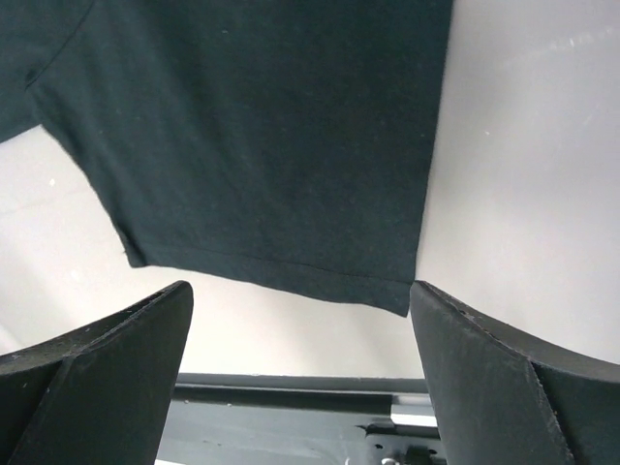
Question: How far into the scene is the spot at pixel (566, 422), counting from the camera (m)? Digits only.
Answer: 0.061

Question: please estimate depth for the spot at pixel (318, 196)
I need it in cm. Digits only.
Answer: 19.8

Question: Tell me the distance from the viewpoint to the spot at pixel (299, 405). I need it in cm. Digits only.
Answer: 31.4

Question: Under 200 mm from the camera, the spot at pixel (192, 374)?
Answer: no

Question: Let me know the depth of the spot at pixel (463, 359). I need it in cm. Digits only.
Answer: 9.9

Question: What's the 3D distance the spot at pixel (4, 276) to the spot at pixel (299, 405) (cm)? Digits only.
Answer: 29.8

